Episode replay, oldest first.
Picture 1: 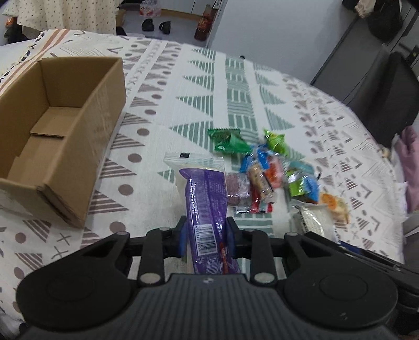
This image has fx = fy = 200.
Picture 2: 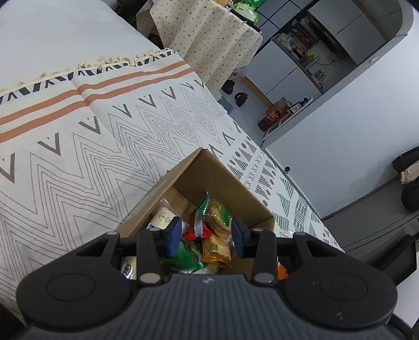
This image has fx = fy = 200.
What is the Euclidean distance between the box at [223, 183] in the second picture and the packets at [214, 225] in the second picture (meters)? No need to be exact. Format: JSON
{"answer_m": 0.06}
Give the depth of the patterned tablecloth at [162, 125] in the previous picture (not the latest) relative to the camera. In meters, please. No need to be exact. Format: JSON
{"answer_m": 0.29}
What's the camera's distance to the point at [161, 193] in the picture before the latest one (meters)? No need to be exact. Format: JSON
{"answer_m": 0.23}
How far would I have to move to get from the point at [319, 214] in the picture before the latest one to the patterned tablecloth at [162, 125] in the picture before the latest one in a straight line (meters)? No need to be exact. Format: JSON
{"answer_m": 0.25}
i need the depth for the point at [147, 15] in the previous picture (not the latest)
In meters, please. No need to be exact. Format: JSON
{"answer_m": 1.67}
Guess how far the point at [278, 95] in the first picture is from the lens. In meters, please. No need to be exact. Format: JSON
{"answer_m": 0.44}
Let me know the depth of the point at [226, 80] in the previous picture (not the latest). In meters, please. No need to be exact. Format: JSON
{"answer_m": 0.42}
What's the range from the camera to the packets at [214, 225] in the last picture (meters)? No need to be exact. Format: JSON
{"answer_m": 0.26}
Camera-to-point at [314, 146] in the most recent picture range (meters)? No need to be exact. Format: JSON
{"answer_m": 1.37}
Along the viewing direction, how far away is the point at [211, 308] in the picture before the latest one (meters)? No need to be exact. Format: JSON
{"answer_m": 0.05}
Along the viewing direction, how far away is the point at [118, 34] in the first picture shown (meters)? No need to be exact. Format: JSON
{"answer_m": 1.10}
